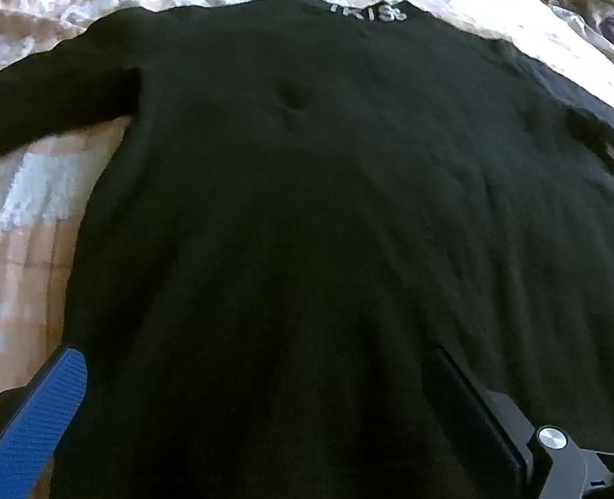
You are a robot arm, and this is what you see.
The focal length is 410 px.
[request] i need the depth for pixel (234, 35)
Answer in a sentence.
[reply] It's about 32.3 cm away.
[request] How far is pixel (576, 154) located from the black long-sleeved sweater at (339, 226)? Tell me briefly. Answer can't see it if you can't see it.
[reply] Close to 24.9 cm.
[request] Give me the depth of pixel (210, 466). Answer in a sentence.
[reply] That's 14.8 cm.
